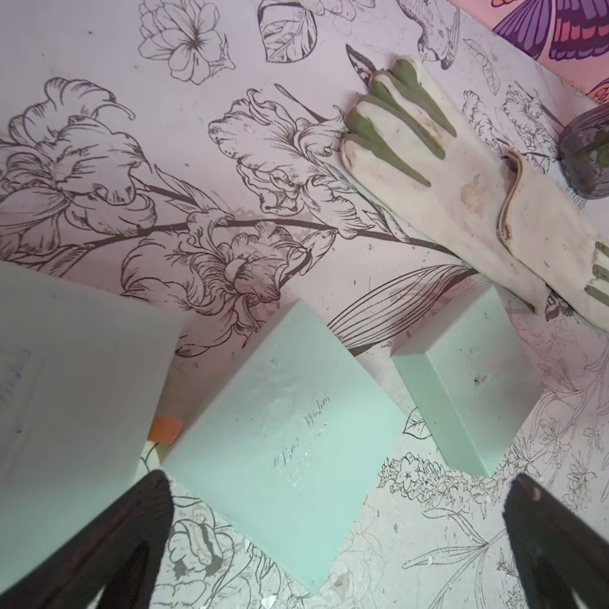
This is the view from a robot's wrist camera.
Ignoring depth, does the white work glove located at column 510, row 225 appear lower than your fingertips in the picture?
No.

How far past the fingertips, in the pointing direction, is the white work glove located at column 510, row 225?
Approx. 10.4 inches.

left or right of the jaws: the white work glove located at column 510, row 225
Right.

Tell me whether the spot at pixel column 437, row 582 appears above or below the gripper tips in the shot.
Below.

